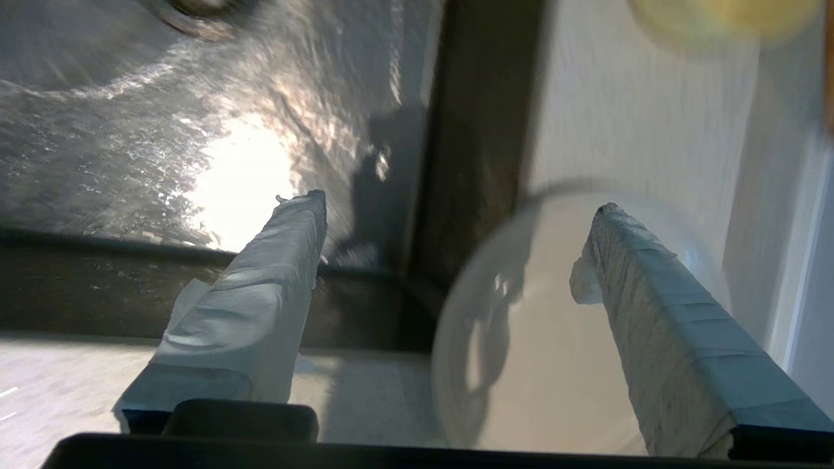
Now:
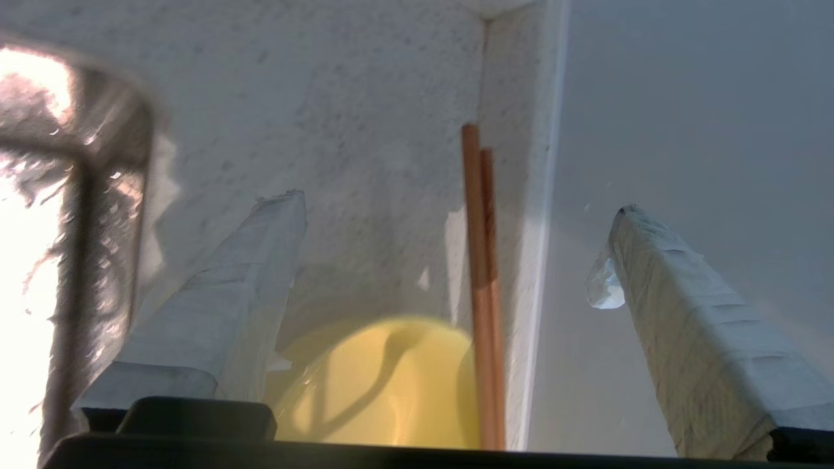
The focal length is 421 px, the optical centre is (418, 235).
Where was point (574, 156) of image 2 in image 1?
out of view
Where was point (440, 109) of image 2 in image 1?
out of view
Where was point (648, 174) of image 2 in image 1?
out of view
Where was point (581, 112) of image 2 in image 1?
out of view
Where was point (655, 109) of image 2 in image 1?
out of view
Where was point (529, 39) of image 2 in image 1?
out of view
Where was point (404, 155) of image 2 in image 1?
out of view
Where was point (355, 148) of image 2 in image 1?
out of view
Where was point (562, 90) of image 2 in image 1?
out of view
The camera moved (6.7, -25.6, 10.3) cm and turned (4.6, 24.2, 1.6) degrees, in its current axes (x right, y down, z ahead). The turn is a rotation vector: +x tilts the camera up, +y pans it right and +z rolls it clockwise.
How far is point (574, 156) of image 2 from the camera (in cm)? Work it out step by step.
Match in image 1: out of view, so can't triangulate
Depth by eye ≈ 23.7 cm
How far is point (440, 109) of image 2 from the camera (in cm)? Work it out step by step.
Match in image 1: out of view, so can't triangulate
Depth by eye ≈ 24.7 cm
